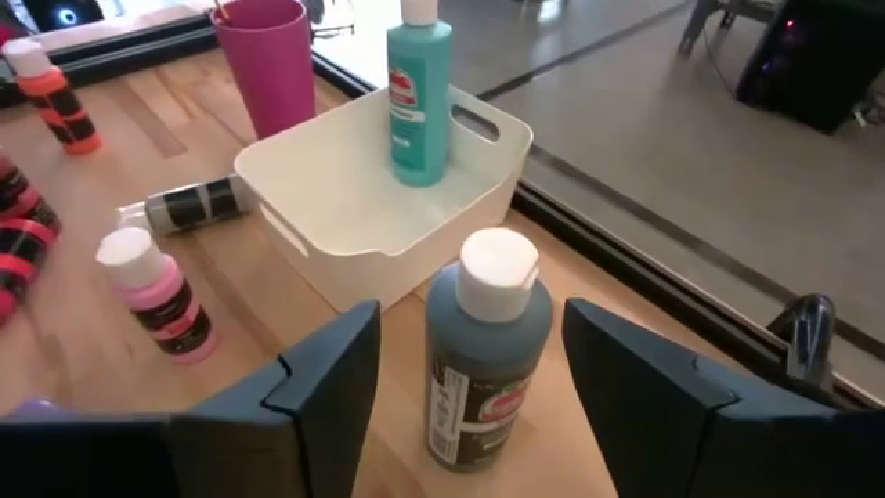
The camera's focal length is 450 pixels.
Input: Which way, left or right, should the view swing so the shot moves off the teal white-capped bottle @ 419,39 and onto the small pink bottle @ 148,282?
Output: left
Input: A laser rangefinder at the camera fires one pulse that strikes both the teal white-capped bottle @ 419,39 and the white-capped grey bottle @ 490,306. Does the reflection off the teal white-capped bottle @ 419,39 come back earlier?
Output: no
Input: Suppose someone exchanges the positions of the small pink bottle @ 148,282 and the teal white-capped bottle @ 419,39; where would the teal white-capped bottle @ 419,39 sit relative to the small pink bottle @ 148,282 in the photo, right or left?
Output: left
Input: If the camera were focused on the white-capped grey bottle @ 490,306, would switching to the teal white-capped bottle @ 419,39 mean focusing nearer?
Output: no
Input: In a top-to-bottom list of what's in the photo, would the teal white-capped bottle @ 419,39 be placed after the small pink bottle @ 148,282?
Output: no
